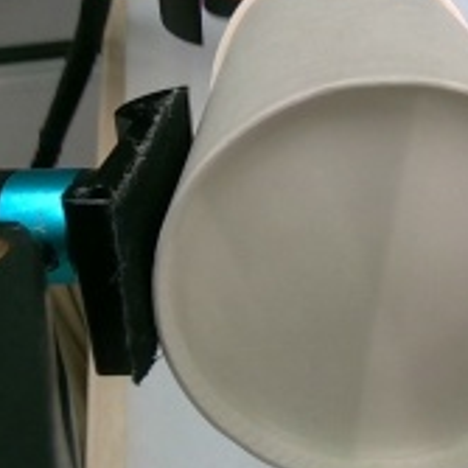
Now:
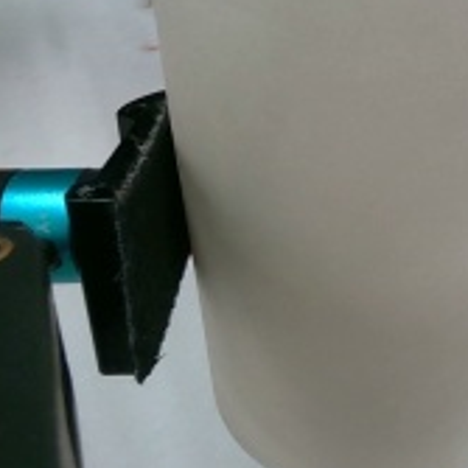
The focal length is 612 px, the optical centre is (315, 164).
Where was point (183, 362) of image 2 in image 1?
hidden
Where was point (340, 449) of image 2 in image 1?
out of view
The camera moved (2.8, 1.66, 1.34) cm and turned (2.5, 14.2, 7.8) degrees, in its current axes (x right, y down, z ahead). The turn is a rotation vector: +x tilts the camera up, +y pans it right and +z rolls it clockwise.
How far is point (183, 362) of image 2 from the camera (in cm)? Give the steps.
In image 1: hidden, so can't triangulate
Depth by eye ≈ 20.6 cm
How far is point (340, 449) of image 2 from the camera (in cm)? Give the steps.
In image 1: out of view, so can't triangulate
Depth by eye ≈ 9.3 cm
